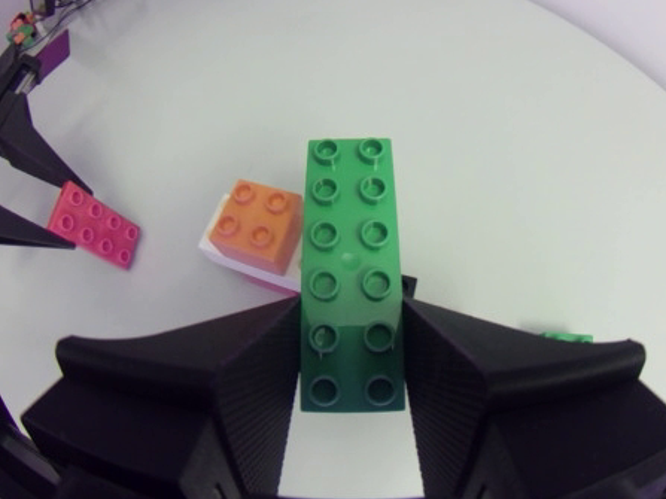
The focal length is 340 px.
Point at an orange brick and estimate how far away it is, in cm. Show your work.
Position in the image: (255, 233)
Endpoints: (246, 262), (270, 188)
Apparent size = sqrt((270 - 246)**2 + (262 - 188)**2) = 78 px
True size ~ 3.2 cm
Depth = focal length * true size / apparent size = 340 * 3.2 / 78 = 13.9 cm
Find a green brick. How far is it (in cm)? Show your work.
Position in the image: (350, 282)
Endpoints: (301, 275), (400, 275)
Apparent size = 400 - 301 = 99 px
True size ~ 3.1 cm
Depth = focal length * true size / apparent size = 340 * 3.1 / 99 = 10.6 cm
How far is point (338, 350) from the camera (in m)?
0.098
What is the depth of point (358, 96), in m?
0.250
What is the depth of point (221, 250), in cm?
13.7
